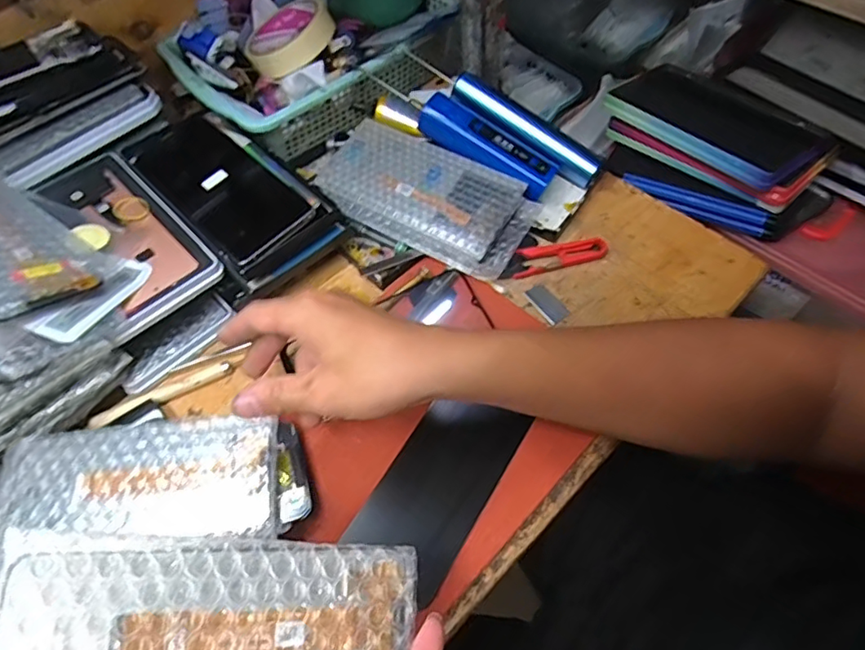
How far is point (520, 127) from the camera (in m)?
0.510
